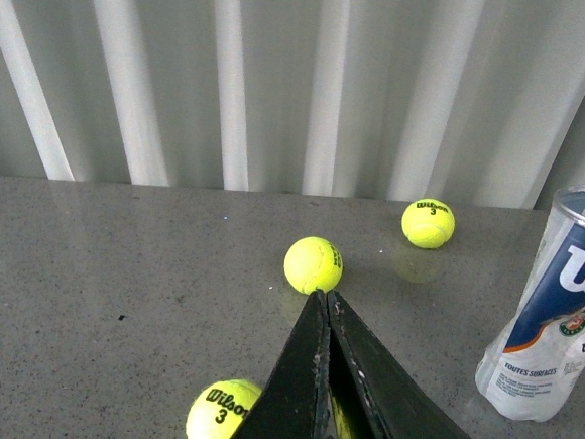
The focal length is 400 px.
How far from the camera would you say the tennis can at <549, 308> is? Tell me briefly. The camera is separated from the tennis can at <549, 308> by 11.3 in.
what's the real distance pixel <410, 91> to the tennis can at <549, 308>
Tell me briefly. From pixel <410, 91> to the tennis can at <549, 308> it is 15.3 in.
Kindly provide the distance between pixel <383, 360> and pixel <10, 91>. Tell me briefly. Taking depth into account, pixel <383, 360> and pixel <10, 91> are 28.3 in apart.
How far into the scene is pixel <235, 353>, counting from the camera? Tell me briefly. Pixel <235, 353> has a depth from the camera of 15.7 in.
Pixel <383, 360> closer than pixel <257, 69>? yes
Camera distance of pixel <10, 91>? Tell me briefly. Along the camera's viewing axis, pixel <10, 91> is 23.4 in out.
